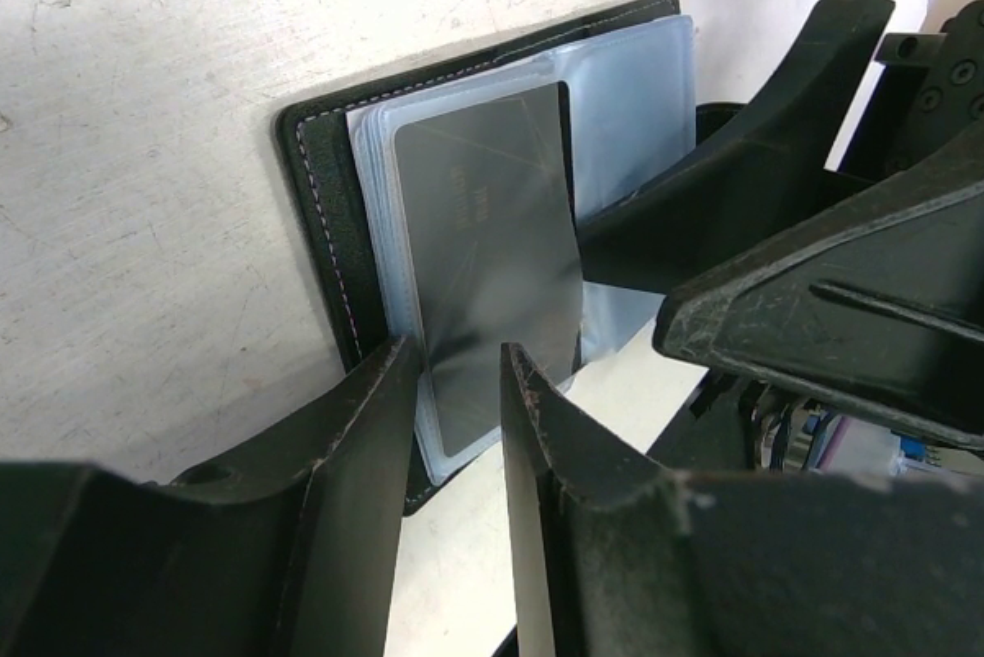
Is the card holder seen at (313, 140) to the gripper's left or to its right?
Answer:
left
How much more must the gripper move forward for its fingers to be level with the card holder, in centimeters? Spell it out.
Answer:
two centimetres
